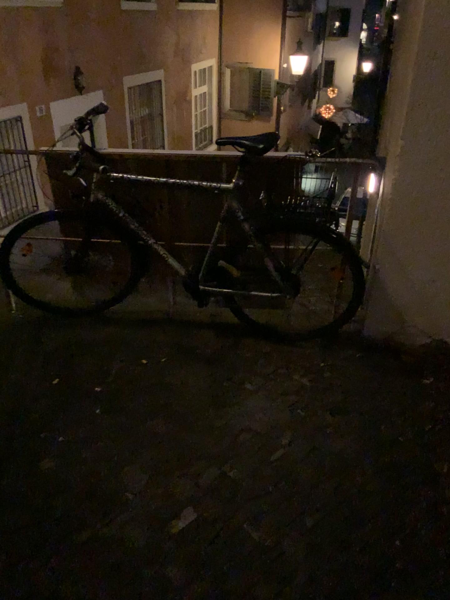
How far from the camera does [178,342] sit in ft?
8.44

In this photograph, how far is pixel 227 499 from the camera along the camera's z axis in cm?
172

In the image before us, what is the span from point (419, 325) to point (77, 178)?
1.77 m

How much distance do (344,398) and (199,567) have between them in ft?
3.23

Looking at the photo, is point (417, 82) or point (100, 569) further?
point (417, 82)

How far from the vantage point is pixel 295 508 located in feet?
5.52

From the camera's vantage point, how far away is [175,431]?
2.01 metres

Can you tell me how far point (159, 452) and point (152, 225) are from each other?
46.3 inches

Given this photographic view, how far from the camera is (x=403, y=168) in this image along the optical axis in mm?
2094

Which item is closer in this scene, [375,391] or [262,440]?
[262,440]

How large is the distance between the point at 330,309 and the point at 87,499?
1575 millimetres

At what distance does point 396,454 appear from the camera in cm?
189

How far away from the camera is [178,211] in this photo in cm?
250

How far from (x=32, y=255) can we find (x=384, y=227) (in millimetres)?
1745

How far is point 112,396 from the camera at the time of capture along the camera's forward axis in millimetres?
2197

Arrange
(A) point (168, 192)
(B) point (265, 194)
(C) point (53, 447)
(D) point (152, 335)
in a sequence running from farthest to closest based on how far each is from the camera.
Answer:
1. (D) point (152, 335)
2. (A) point (168, 192)
3. (B) point (265, 194)
4. (C) point (53, 447)

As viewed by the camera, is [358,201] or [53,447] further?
[358,201]

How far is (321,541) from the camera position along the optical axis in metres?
1.58

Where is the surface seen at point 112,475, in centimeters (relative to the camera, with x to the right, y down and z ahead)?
(-41, 67, 181)

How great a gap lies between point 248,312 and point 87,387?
39.8 inches

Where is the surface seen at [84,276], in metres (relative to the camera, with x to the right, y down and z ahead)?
(-0.77, -0.09, 2.73)

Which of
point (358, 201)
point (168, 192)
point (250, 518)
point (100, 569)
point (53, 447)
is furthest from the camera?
point (358, 201)

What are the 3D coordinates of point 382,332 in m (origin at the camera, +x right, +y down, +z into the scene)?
(0.79, 0.20, 2.47)
